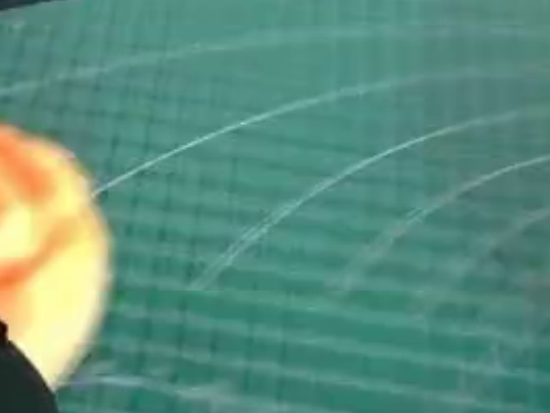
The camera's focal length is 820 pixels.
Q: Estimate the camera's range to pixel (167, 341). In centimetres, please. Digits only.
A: 22.6
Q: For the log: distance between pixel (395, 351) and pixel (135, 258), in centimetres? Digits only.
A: 7.4
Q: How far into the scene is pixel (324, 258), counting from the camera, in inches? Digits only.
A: 9.5
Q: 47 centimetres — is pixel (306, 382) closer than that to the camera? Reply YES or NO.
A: YES
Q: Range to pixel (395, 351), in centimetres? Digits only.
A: 23.4
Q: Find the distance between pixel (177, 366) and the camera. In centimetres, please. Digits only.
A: 22.4
